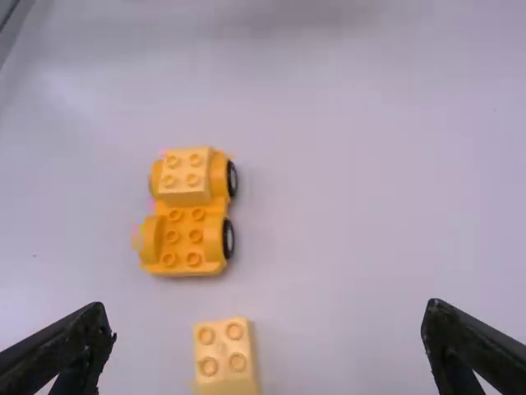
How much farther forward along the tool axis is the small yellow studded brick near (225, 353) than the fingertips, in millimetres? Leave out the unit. 54
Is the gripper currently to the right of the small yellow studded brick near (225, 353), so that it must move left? Yep
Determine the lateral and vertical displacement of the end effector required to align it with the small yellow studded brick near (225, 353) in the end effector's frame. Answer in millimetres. left by 22 and down by 81
